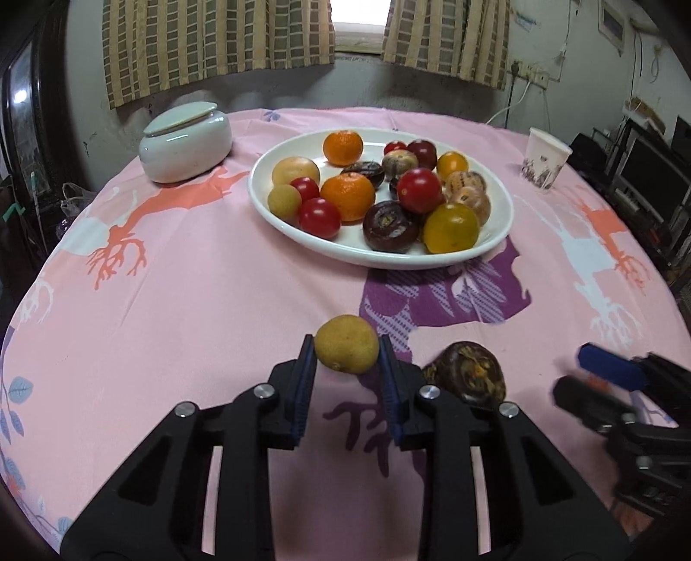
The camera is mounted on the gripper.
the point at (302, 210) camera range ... 0.187 metres.
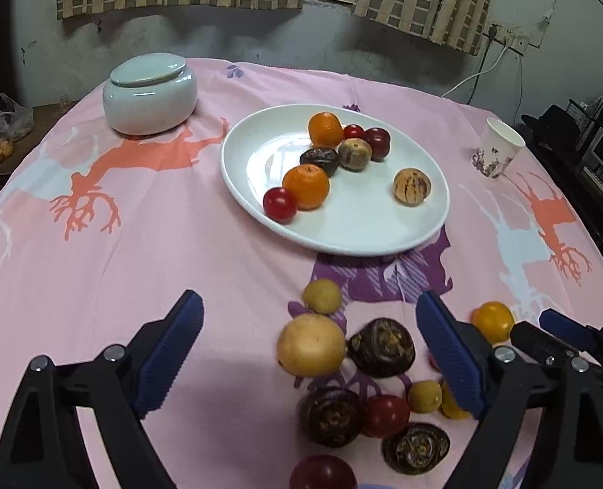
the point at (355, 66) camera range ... 0.916 metres.
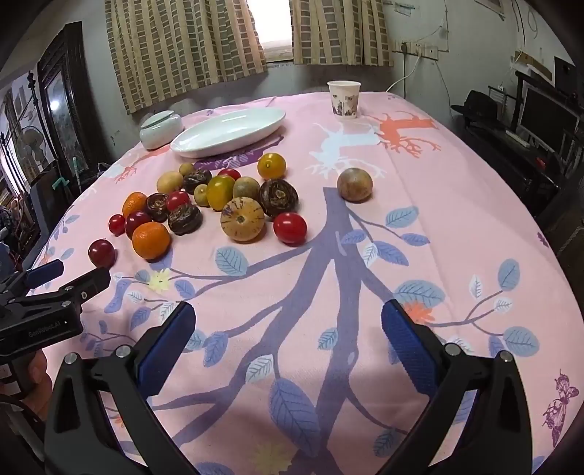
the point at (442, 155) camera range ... 0.273 metres.
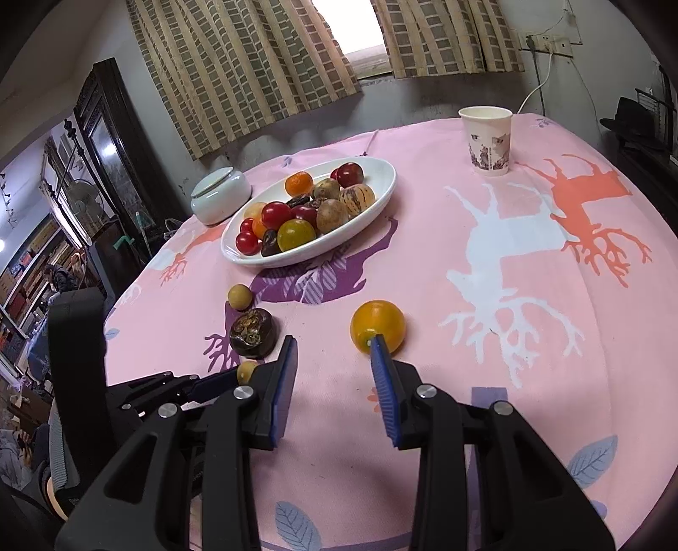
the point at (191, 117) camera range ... 0.994 metres.
